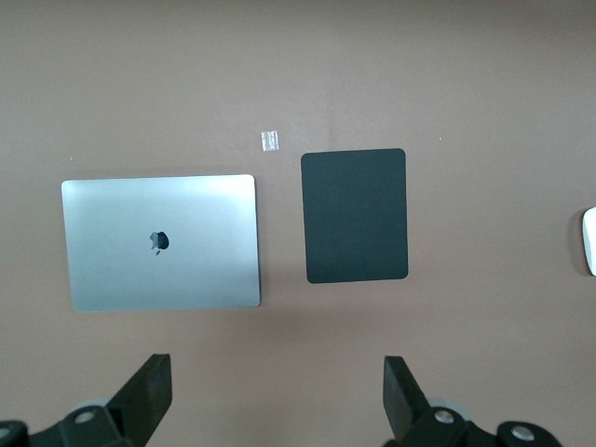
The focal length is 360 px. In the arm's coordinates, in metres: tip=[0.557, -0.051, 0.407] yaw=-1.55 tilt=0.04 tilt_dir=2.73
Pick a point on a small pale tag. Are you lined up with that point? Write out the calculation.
Small pale tag: pixel (269, 141)
Going straight down, the gripper lands at: (298, 235)
Error right in the picture ≈ -0.042 m
Error up in the picture ≈ 0.147 m
Picture right, in the arm's axes = (cos(yaw), sin(yaw)) = (cos(-1.55), sin(-1.55)) = (0.021, -1.000)
Picture up, in the arm's axes = (-sin(yaw), cos(yaw)) = (1.000, 0.021)
Move = error right × picture right + error up × picture up = -0.042 × (0.021, -1.000) + 0.147 × (1.000, 0.021) = (0.146, 0.045) m
Target = tip + move = (0.557, -0.051) + (0.146, 0.045) = (0.703, -0.006) m
Distance to move = √(0.146² + 0.045²) = 0.153 m
Lined up (within 0.02 m)? 0.153 ≥ 0.02, so no
